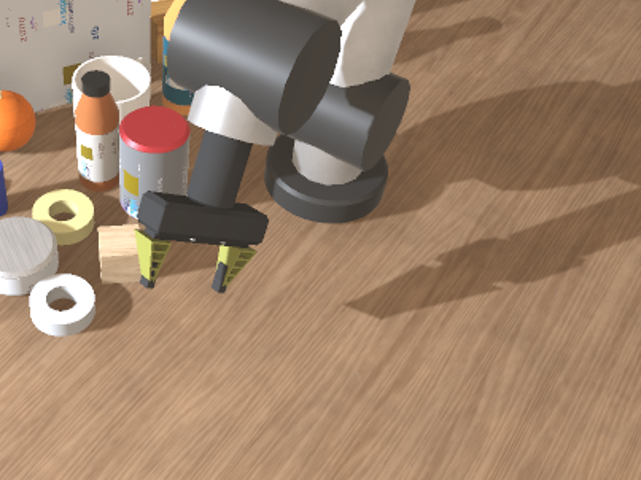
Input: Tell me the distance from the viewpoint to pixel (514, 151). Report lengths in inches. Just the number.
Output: 47.2
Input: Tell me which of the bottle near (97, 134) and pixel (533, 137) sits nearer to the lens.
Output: bottle near (97, 134)
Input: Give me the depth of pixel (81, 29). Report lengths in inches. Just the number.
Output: 42.9
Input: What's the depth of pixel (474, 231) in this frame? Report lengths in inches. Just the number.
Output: 43.2
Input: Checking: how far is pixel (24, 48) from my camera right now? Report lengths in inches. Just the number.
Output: 41.9
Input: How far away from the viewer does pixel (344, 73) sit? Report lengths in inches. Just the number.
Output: 38.5
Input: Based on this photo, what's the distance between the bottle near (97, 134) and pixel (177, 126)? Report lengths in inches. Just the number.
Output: 3.5
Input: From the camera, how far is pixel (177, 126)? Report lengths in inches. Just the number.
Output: 38.8
